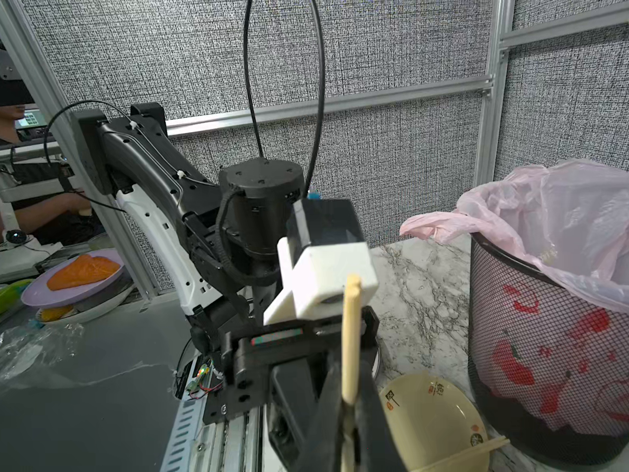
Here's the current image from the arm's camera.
In the gripper's forward direction, the gap from the tips to the yellow plate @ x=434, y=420 measures 16.7 centimeters.
The end effector points straight at the yellow plate after shifting 12.1 centimeters right and 31.7 centimeters down.
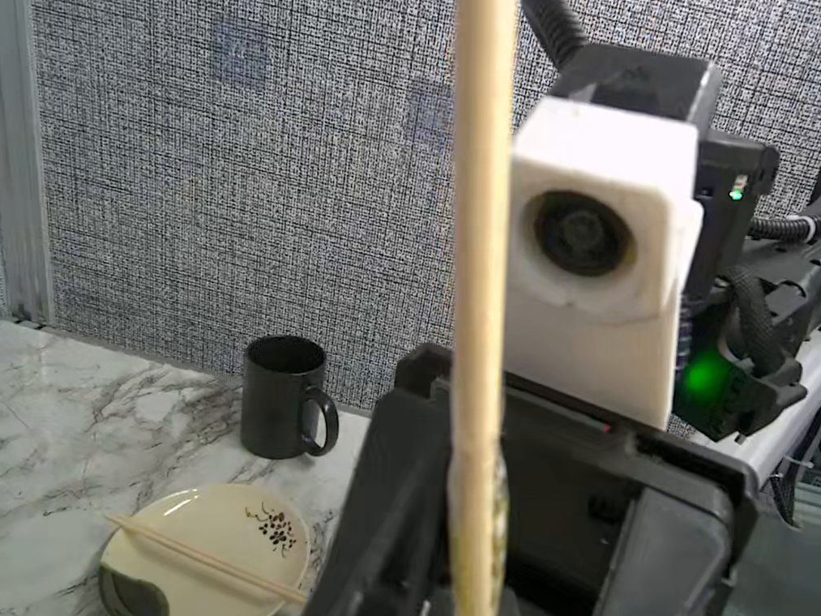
In the gripper's forward direction, the gap from the tips to the small cream plate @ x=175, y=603 measures 19.7 centimeters.
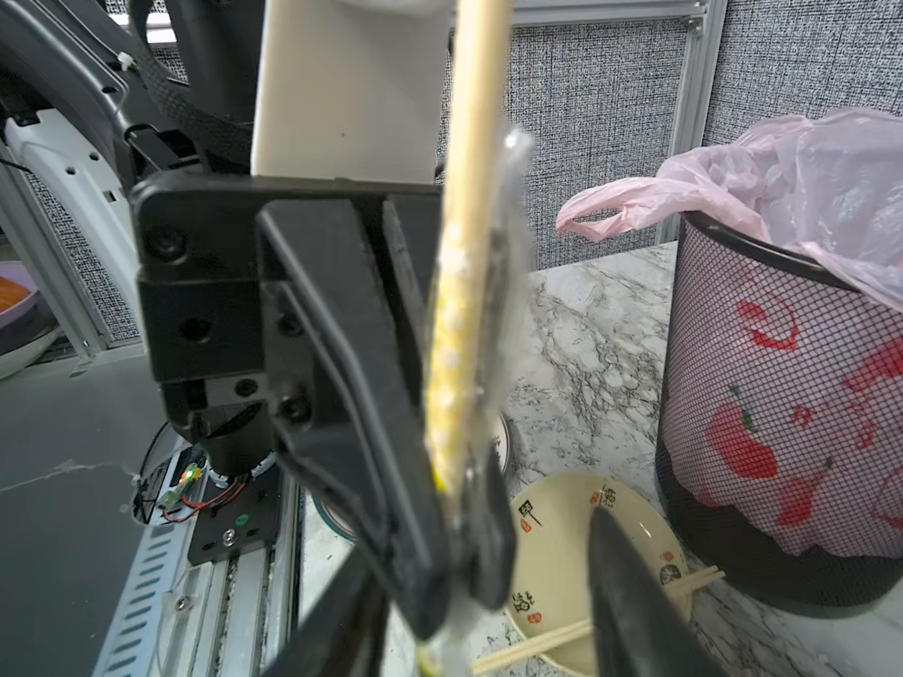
In the gripper's forward direction, the gap from the tips to the cream plate @ x=551, y=601 measures 13.8 centimeters.
